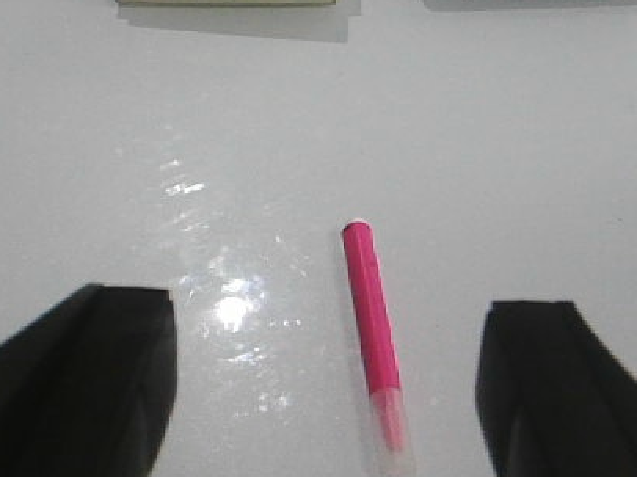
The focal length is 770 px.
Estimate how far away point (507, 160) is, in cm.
45.4
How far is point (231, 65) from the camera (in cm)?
50.1
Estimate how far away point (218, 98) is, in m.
0.481
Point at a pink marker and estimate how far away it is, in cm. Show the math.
Pixel: (358, 236)
Edge pixels: (357, 220), (397, 475)
Span in pixels = sqrt((397 - 357)**2 + (475 - 220)**2) = 258 px
True span ~ 12.7 cm
Distance = focal length * true span / span in pixels = 770 * 12.7 / 258 = 37.9 cm
